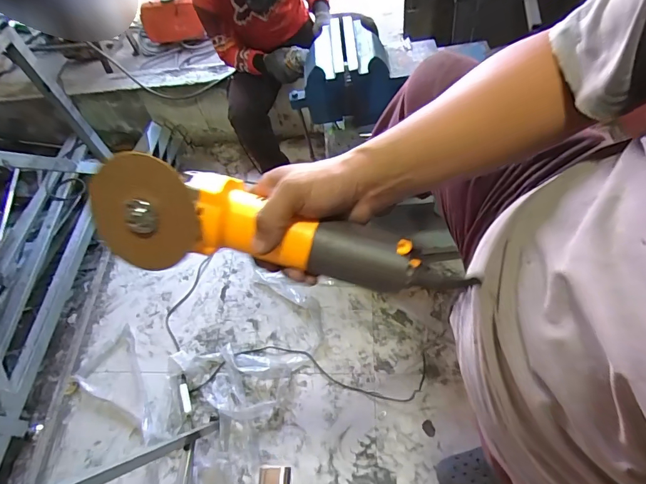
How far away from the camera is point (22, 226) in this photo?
1.755m

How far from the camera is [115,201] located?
1.126 feet

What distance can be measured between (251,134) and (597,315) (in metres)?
1.520

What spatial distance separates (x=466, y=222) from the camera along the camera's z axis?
0.596 m

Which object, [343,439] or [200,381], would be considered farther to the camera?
[200,381]

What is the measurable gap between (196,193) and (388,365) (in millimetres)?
1222

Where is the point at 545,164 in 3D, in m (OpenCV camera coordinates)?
(0.283, -0.098, 0.512)

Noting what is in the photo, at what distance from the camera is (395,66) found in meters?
1.127

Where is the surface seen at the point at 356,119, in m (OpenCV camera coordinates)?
(0.106, -0.390, 1.274)

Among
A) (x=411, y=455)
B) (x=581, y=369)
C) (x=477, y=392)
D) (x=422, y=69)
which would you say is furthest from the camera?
(x=411, y=455)

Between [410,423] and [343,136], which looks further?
[410,423]

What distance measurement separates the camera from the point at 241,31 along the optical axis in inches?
59.21

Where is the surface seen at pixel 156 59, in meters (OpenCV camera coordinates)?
(-0.849, -0.932, 2.054)

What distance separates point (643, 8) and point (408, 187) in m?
0.207

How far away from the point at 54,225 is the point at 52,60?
986mm

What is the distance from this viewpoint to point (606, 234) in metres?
0.296

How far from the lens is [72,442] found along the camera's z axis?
1.389 meters

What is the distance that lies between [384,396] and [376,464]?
207 millimetres

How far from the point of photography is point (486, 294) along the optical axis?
375 mm

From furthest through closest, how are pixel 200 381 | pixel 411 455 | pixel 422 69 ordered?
pixel 200 381, pixel 411 455, pixel 422 69

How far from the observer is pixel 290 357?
4.843 feet

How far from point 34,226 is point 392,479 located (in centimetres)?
177.6

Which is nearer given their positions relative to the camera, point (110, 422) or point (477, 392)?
point (477, 392)
